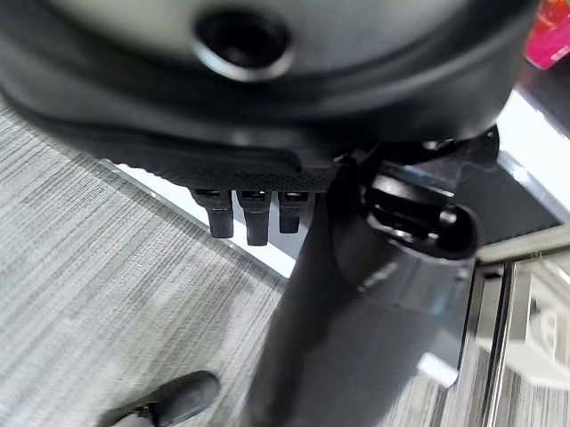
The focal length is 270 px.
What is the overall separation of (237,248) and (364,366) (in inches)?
22.93

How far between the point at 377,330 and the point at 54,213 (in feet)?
2.246

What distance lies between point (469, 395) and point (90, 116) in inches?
36.72

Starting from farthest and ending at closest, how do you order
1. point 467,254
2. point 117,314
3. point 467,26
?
point 117,314, point 467,254, point 467,26

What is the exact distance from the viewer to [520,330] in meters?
0.694

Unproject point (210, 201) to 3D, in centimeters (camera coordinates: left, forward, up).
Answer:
(3.7, 11.4, 1.0)

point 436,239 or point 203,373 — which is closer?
point 436,239

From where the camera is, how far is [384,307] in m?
0.071

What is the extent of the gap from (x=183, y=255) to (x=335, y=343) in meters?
0.581

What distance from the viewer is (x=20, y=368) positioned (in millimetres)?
463

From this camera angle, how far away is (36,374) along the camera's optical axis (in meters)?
0.469

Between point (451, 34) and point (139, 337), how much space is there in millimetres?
649

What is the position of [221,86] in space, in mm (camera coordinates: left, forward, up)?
(15, 55, 28)

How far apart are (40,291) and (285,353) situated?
24.75 inches

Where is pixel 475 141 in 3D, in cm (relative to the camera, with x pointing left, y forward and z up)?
(-4.8, 7.3, 2.2)

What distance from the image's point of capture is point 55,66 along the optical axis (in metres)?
0.050

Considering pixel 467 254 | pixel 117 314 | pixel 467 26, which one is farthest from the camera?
pixel 117 314

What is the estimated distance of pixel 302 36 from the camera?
0.156 feet

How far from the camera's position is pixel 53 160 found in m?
0.554

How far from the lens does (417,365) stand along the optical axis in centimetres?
8.1

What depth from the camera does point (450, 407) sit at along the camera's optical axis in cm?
69.1

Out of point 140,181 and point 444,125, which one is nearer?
point 444,125

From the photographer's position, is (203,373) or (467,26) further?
(203,373)
